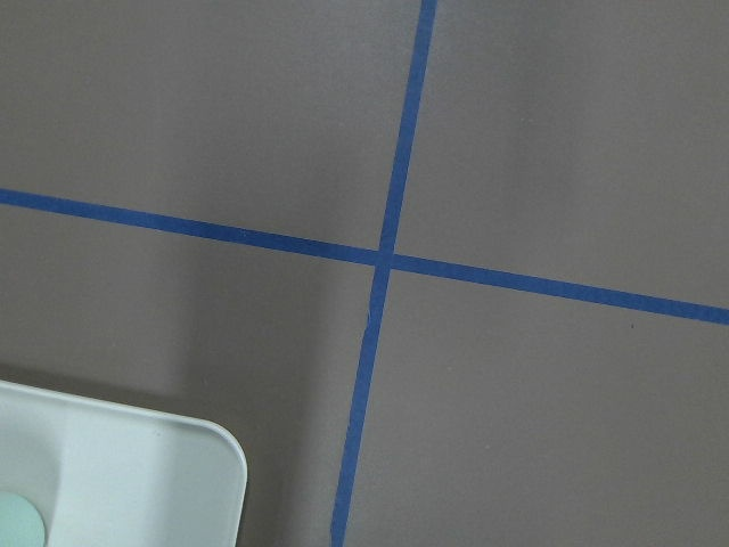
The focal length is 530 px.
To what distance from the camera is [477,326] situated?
0.344 m

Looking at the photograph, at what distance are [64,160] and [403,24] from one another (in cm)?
24.2

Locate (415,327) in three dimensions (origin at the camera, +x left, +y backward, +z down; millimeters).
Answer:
(-33, -344, 37)

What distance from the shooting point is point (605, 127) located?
0.342m

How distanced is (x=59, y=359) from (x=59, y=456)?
63 mm

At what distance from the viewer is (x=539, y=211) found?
343 millimetres

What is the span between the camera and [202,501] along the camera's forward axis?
0.343 m

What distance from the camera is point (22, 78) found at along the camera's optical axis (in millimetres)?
350

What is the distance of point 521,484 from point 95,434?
0.922ft

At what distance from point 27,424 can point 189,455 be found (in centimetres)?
11.0

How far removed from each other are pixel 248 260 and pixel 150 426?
12.6 cm

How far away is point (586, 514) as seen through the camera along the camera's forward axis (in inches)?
13.48

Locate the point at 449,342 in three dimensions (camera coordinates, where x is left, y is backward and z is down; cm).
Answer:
(-5.5, -34.4, 4.6)

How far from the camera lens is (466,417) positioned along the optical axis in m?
0.344

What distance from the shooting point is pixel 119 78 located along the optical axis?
348 millimetres

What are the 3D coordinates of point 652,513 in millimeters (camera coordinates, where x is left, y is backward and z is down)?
(-188, -341, 158)

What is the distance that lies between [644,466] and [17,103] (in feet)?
1.571

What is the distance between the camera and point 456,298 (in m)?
0.344
